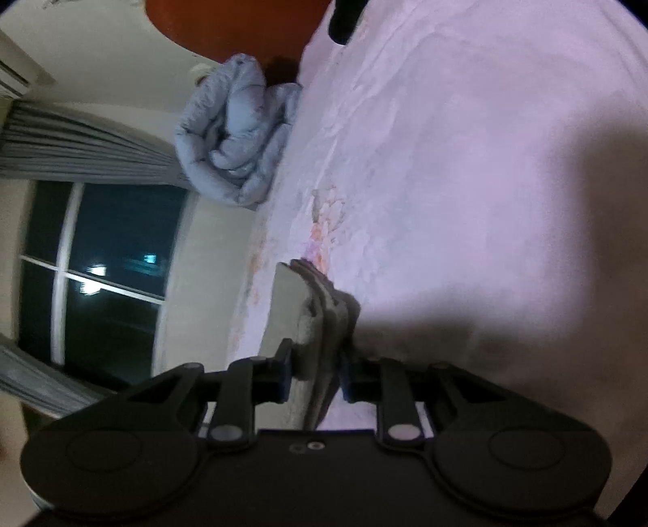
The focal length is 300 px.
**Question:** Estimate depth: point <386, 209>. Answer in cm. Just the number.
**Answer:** 13.7

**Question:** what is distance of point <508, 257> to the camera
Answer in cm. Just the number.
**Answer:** 7.3

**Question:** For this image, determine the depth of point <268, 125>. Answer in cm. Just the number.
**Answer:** 82.3

